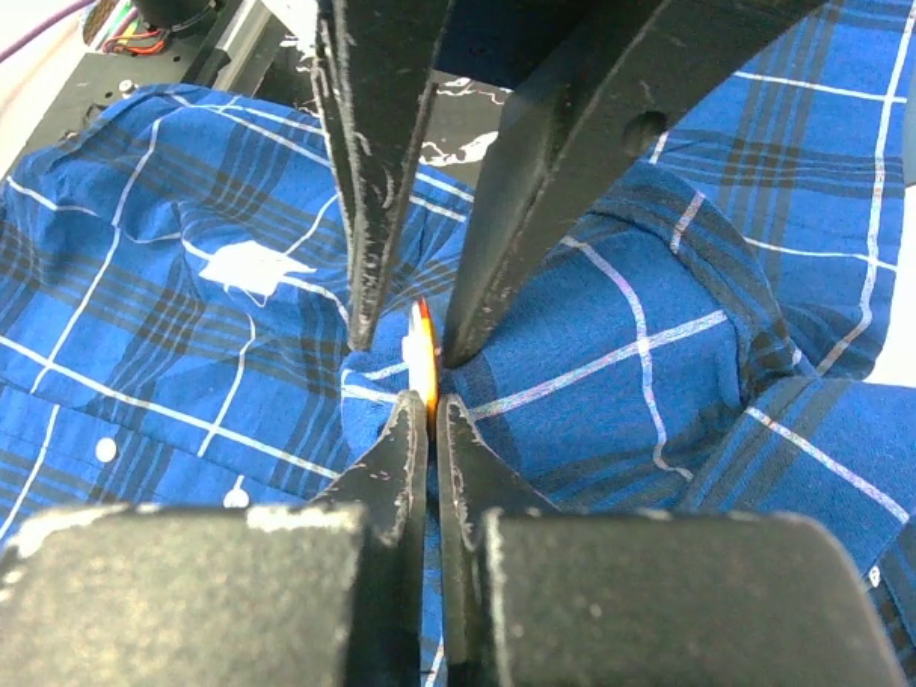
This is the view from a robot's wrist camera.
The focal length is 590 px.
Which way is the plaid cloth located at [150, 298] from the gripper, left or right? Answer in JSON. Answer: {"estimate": "left"}
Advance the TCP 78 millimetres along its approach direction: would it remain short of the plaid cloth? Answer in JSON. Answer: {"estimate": true}
